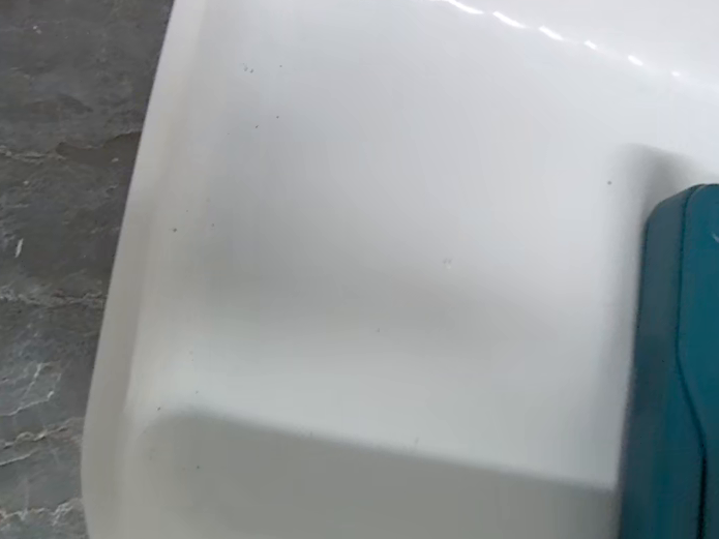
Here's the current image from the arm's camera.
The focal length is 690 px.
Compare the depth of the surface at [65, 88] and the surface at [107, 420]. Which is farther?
The surface at [65, 88]
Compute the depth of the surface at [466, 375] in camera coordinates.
Approximately 249 mm
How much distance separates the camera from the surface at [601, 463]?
Approximately 258 mm
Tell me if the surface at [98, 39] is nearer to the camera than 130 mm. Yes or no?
No
